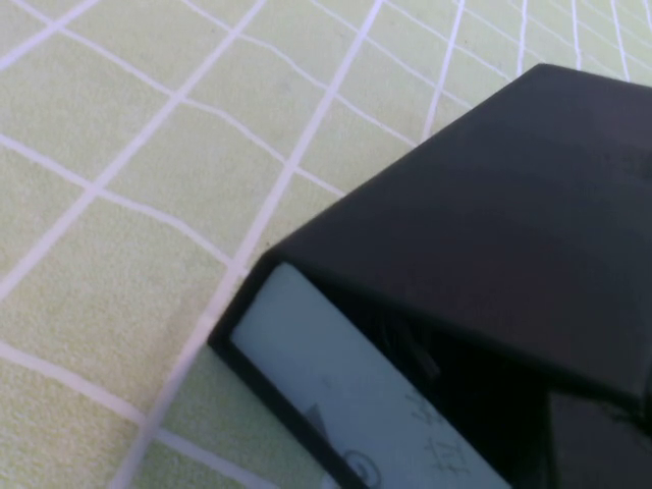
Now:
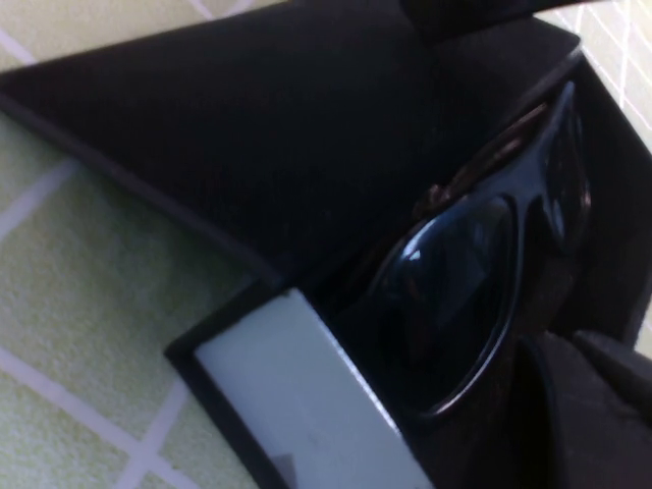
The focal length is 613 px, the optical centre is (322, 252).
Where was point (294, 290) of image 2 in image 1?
moved
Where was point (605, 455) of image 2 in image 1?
on the gripper
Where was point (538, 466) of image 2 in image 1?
on the gripper
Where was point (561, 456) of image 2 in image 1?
on the gripper
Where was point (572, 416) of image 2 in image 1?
on the gripper
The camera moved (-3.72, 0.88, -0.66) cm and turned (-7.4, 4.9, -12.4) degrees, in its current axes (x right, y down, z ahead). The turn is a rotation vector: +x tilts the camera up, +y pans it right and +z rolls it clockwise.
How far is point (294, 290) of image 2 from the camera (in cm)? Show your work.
Same point in image 1: it moved, so can't triangulate
Depth ≈ 9.1 cm
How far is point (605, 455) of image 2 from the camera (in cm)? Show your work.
Same point in image 1: it moves with the camera, so can't triangulate
Depth ≈ 7.4 cm
